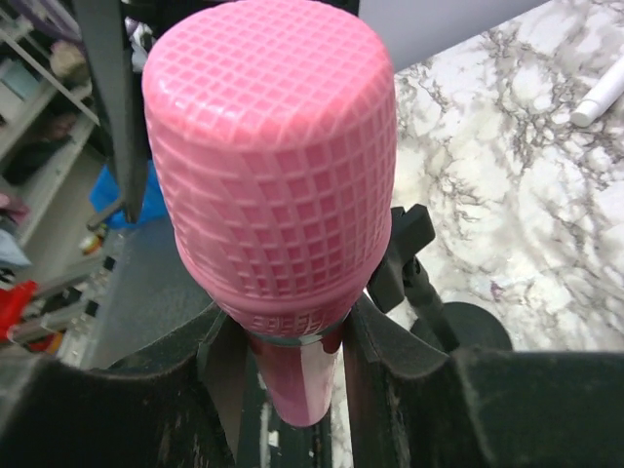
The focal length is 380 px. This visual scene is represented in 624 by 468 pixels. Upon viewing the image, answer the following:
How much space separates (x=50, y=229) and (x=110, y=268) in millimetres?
1650

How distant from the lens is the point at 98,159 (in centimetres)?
264.2

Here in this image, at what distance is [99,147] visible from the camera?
8.614 feet

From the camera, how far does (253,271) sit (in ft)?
0.209

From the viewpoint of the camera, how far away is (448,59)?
27.84 inches

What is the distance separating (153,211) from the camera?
2.904ft

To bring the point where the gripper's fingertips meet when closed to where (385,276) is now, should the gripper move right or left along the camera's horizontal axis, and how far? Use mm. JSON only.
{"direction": "right", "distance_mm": 48}

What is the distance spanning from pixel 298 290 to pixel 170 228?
0.847 m

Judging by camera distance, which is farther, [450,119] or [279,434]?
[450,119]

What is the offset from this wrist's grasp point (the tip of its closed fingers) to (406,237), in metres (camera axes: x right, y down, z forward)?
(0.066, -0.019, 0.104)

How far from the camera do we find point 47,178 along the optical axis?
7.062 ft

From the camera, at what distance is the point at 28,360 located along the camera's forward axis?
3.5cm

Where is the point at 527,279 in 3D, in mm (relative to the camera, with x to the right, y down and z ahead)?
(233, 46, 415)

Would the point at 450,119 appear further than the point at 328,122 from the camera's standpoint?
Yes

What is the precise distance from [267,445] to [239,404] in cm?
39.8

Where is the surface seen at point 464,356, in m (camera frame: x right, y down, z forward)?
(0.013, 0.011, 0.034)

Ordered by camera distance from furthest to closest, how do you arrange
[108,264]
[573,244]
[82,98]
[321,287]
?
[82,98] → [108,264] → [573,244] → [321,287]

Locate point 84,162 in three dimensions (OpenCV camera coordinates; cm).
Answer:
(-153.8, -49.7, 252.2)

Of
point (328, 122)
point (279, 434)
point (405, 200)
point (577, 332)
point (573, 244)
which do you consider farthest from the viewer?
point (405, 200)

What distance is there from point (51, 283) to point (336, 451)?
2.929 feet

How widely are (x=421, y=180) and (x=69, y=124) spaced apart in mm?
2590

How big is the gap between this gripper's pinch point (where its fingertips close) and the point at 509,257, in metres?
0.370

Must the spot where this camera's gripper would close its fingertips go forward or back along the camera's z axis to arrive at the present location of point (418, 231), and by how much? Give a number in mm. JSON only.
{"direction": "forward", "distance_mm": 108}

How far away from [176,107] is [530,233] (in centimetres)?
47.8

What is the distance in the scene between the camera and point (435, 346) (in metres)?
0.404

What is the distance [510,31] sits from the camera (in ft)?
2.192

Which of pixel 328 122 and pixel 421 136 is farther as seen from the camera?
pixel 421 136
